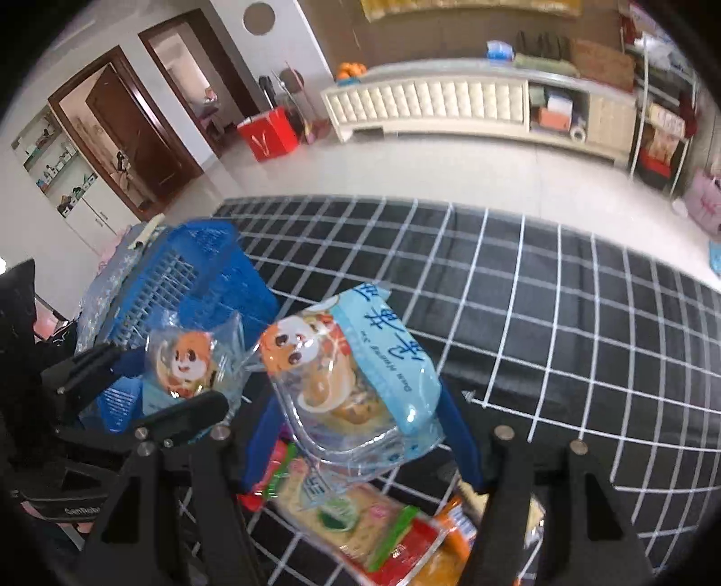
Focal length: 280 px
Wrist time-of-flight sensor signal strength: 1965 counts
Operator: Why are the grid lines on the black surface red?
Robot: They aren't red; they're white.
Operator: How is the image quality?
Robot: The room is fairly bright, but the picture is somewhat soft, with wide-angle distortion and dark corners.
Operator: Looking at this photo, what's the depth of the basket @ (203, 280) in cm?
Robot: 21.7 centimeters
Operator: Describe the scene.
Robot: A gripper holds a clear and light blue snack package with a cartoon face over a black surface with a white grid. More packaged items lie below it, and a blue plastic basket is to the left. In the background are a long low cabinet, a pale floor and open doorways with dark wooden frames.
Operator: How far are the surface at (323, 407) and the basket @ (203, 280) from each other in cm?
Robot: 18.4 centimeters
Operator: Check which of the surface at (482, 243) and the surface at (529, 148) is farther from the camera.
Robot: the surface at (529, 148)
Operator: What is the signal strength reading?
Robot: 1965 counts
